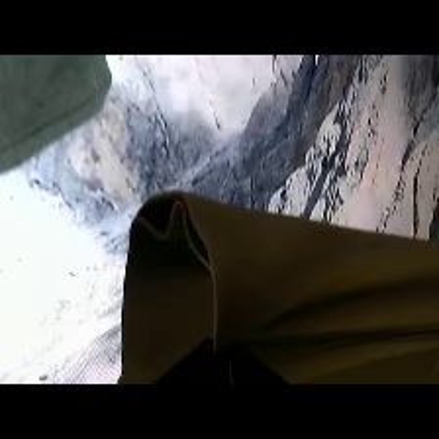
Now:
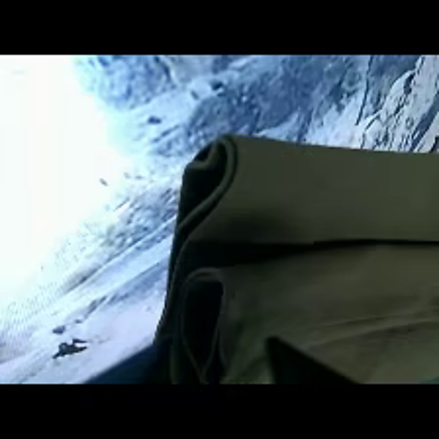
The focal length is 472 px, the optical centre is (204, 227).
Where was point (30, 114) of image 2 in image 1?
[40, 210]
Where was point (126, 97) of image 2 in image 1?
[100, 195]
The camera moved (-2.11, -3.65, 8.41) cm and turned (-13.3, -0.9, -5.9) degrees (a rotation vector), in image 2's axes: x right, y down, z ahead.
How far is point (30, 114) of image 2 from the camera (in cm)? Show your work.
In image 1: (40, 210)
Lens distortion: small
With the camera's turn undone = (40, 210) rotated by (13.3, 0.9, 5.9) degrees = (50, 81)
Shift in y = 81 - 114 = -33 px
Pixels from centre = 81 - 227 = -146 px
Depth = (focal length × move down - pixels from centre × move ahead) / shift = (472 × (-3.65) - (-146) × 8.41) / (-33) = (-1722.8 - (-1227.86)) / (-33) = -494.94 / (-33) = 15.0 cm
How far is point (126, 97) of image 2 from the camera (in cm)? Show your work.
In image 1: (100, 195)
Lens distortion: small
With the camera's turn undone = (100, 195) rotated by (13.3, 0.9, 5.9) degrees = (113, 71)
Shift in y = 71 - 97 = -26 px
Pixels from centre = 71 - 227 = -156 px
Depth = (focal length × move down - pixels from centre × move ahead) / shift = (472 × (-3.65) - (-156) × 8.41) / (-26) = (-1722.8 - (-1311.96)) / (-26) = -410.84 / (-26) = 15.8 cm
